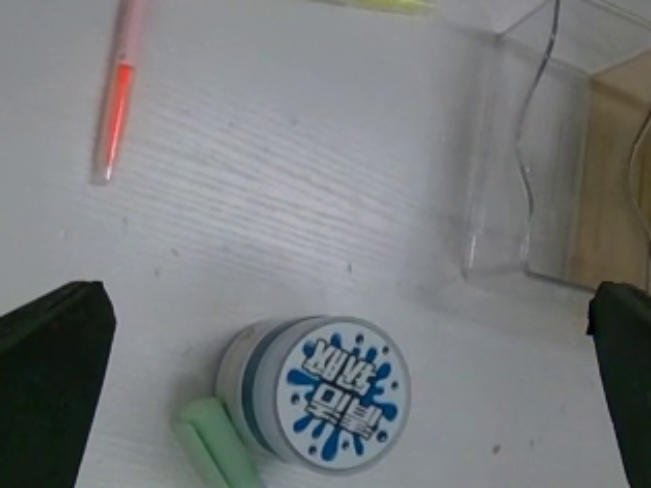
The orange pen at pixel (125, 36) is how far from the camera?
The orange pen at pixel (125, 36) sits about 37.5 cm away.

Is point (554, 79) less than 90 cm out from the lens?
yes

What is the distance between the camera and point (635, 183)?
About 50.8 cm from the camera.

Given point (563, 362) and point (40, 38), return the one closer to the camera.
The closer one is point (40, 38).

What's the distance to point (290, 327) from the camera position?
33.9 cm.

